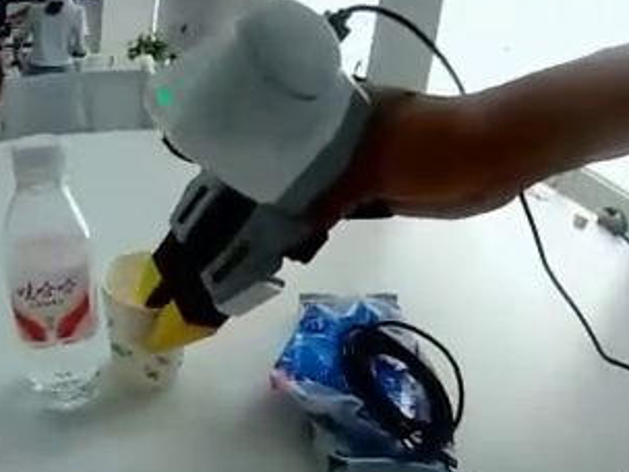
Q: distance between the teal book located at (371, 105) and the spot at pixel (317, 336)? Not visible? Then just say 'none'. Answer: none
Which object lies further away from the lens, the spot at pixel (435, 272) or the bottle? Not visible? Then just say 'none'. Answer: The more distant is the spot at pixel (435, 272).
